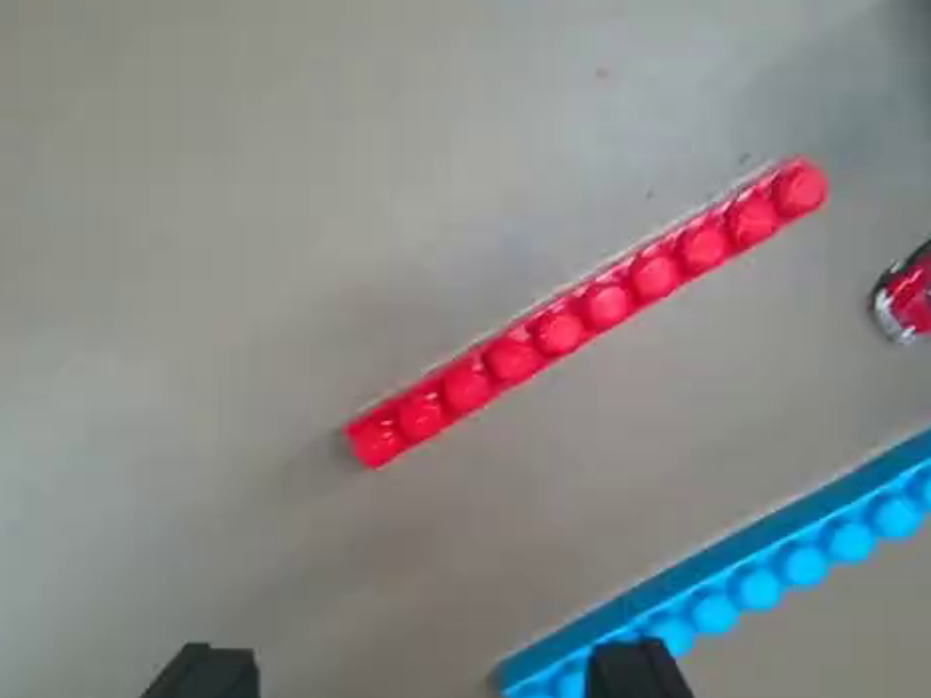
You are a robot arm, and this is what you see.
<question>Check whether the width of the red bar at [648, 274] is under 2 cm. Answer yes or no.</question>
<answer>no</answer>
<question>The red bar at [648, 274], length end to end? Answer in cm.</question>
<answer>approx. 30.5 cm</answer>
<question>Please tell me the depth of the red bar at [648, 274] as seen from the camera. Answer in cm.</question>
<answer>approx. 43.6 cm</answer>
